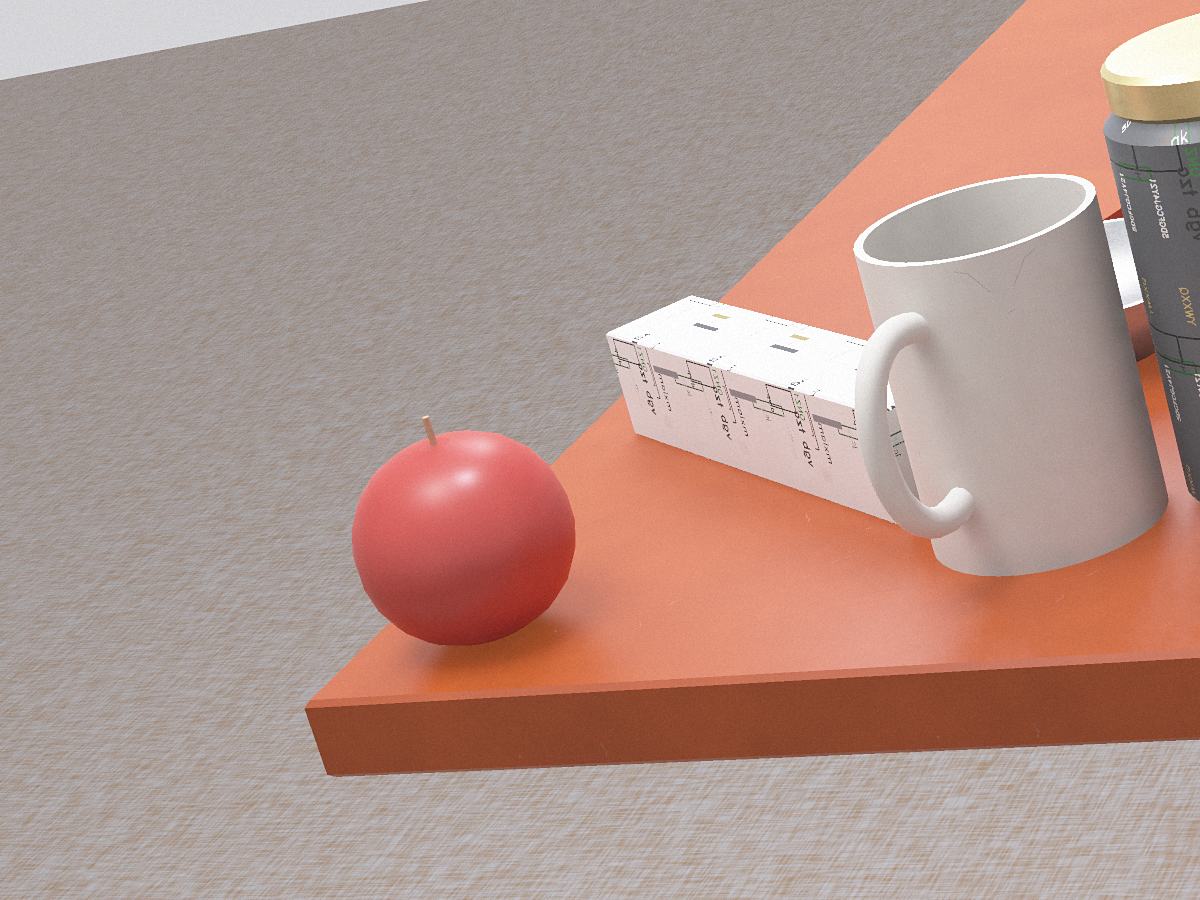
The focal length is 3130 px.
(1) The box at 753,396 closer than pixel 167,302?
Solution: Yes.
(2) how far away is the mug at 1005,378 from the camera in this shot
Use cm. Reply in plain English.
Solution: I'd say 97.3 centimeters.
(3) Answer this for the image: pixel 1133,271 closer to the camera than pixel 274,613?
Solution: Yes.
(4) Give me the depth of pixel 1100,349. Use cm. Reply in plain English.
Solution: It's 98.1 centimeters away.
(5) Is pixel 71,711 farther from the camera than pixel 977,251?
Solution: Yes.
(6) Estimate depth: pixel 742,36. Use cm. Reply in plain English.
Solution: About 534.2 centimeters from the camera.
